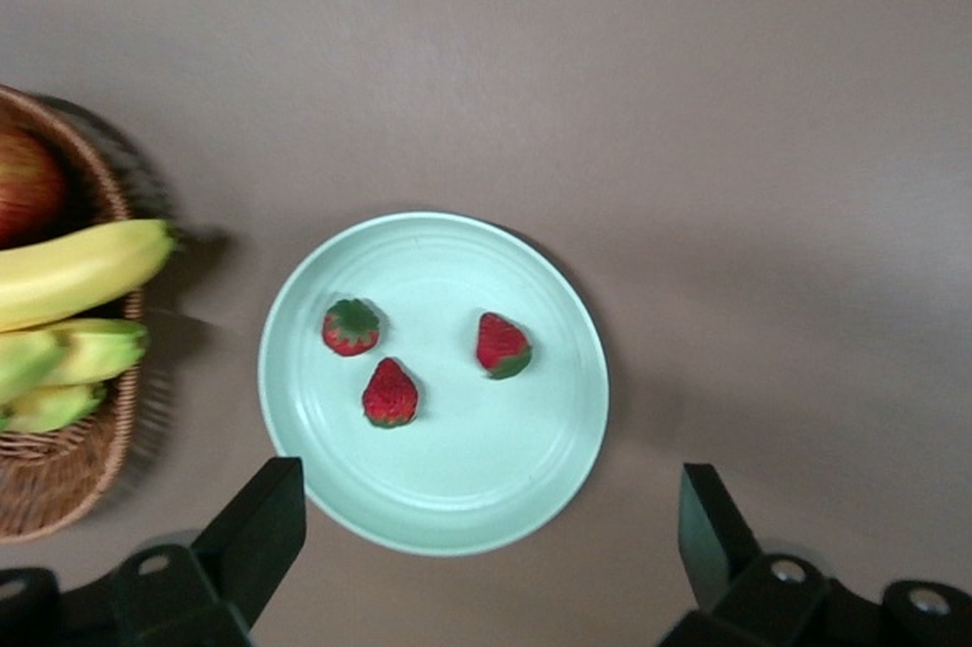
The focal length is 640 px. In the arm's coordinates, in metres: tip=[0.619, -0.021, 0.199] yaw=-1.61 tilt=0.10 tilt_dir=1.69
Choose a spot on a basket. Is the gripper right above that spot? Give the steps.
Basket: at (66, 500)
Going straight down, the gripper lands at: (549, 331)
Error right in the image ≈ -0.298 m
Error up in the image ≈ -0.104 m
Image right, in the arm's axes = (cos(yaw), sin(yaw)) = (cos(-1.61), sin(-1.61)) = (-0.039, -0.999)
Image up, in the arm's axes = (-sin(yaw), cos(yaw)) = (0.999, -0.039)
Move = error right × image right + error up × image up = -0.298 × (-0.039, -0.999) + (-0.104) × (0.999, -0.039) = (-0.092, 0.302) m
New position = tip + move = (0.619, -0.021) + (-0.092, 0.302) = (0.527, 0.281) m
Length of the move = √((-0.092)² + 0.302²) = 0.316 m
Lined up (within 0.02 m)? 0.316 ≥ 0.02, so no
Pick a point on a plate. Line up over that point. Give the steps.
Plate: at (495, 512)
Going straight down, the gripper lands at: (549, 331)
Error right in the image ≈ -0.034 m
Error up in the image ≈ -0.106 m
Image right, in the arm's axes = (cos(yaw), sin(yaw)) = (cos(-1.61), sin(-1.61)) = (-0.039, -0.999)
Image up, in the arm's axes = (-sin(yaw), cos(yaw)) = (0.999, -0.039)
Move = error right × image right + error up × image up = -0.034 × (-0.039, -0.999) + (-0.106) × (0.999, -0.039) = (-0.105, 0.038) m
New position = tip + move = (0.619, -0.021) + (-0.105, 0.038) = (0.514, 0.017) m
Length of the move = √((-0.105)² + 0.038²) = 0.112 m
Lined up before moving (within 0.02 m)? 0.112 ≥ 0.02, so no
